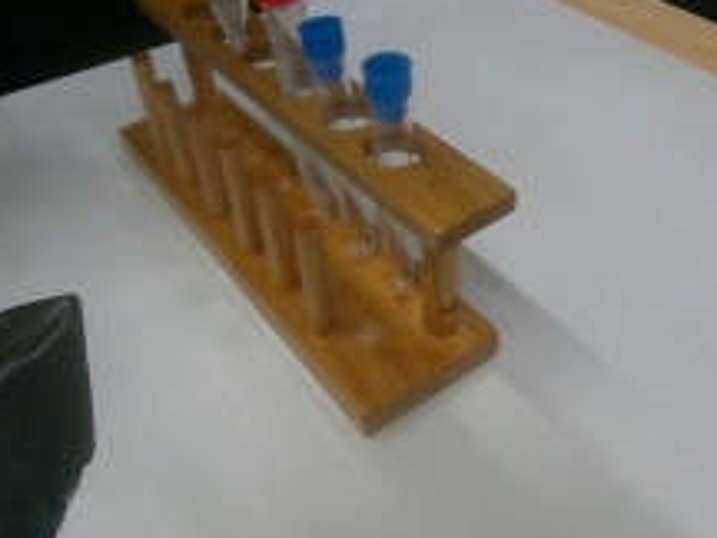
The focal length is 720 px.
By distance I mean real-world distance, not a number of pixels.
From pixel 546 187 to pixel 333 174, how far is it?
13.0cm

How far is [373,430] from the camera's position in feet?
0.895

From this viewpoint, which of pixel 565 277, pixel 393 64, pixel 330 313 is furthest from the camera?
pixel 565 277

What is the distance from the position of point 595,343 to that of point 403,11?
0.327m

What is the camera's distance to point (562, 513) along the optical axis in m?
0.249

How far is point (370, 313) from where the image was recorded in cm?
30.1

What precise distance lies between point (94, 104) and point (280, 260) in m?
0.235

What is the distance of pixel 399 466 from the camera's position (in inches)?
10.42

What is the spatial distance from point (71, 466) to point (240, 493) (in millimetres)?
187

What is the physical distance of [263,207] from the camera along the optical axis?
280 mm

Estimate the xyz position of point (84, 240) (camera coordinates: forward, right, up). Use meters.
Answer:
(0.365, -0.138, 0.014)

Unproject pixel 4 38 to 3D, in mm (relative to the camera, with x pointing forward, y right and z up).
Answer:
(1106, -537, 351)

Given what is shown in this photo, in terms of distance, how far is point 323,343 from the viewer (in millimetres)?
291

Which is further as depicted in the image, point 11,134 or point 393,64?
point 11,134

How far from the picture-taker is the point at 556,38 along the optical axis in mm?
495

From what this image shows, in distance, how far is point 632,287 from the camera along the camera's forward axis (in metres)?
0.324

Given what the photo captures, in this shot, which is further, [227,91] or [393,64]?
[227,91]

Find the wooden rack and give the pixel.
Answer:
[330,217]
